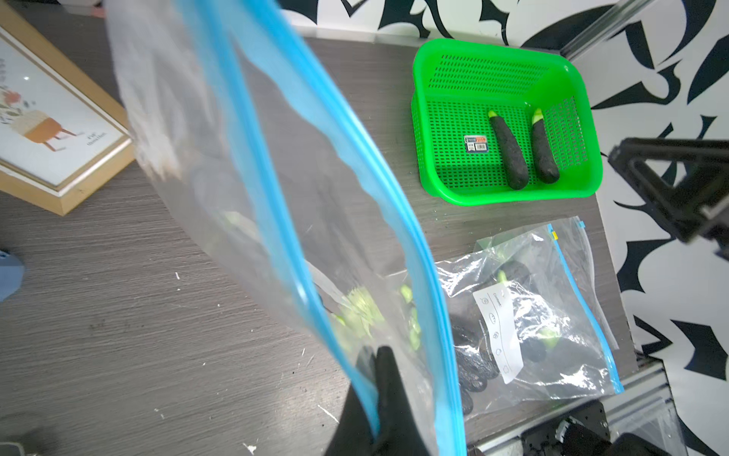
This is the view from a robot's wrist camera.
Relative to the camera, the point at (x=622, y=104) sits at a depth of 0.580 metres.
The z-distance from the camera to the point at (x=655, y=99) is 0.528 metres.
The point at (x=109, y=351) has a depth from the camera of 0.320 metres.
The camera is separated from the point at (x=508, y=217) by 0.521 metres.
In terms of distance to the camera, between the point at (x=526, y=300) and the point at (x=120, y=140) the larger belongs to the point at (x=526, y=300).
